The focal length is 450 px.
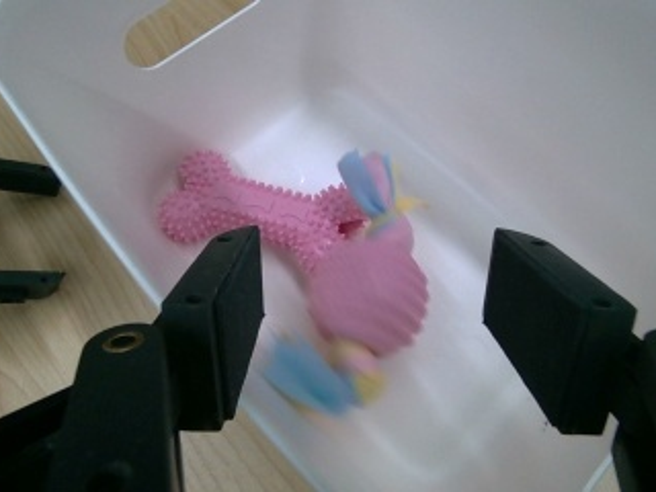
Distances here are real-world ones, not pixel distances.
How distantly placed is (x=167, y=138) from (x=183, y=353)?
0.21 metres

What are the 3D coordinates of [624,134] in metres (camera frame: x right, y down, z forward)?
(0.125, -0.047, 0.183)

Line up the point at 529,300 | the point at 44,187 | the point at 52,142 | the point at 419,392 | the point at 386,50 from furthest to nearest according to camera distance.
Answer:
1. the point at 44,187
2. the point at 386,50
3. the point at 419,392
4. the point at 52,142
5. the point at 529,300

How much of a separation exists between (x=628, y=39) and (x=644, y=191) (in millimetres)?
66

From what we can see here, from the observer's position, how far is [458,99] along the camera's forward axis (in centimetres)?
24.6

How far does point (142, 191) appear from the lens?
254 mm

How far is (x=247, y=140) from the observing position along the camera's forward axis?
0.29 meters

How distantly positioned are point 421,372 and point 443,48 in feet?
0.56

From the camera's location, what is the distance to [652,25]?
152mm

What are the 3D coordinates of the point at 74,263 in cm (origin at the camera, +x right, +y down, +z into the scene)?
(-15.7, 1.1, 27.8)

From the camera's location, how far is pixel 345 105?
30.3 centimetres

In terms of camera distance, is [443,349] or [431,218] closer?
[443,349]

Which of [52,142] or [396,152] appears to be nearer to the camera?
[52,142]

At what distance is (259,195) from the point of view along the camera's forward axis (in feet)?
0.83

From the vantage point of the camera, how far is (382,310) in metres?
0.21

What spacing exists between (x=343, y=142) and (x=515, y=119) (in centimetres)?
11.2

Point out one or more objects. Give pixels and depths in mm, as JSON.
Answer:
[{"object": "pink ridged candy-shaped toy", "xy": [363, 294], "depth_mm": 216}, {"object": "bin", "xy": [570, 101], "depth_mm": 194}, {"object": "pink spiky bone toy", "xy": [240, 206], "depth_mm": 251}]

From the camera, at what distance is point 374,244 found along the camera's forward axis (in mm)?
225
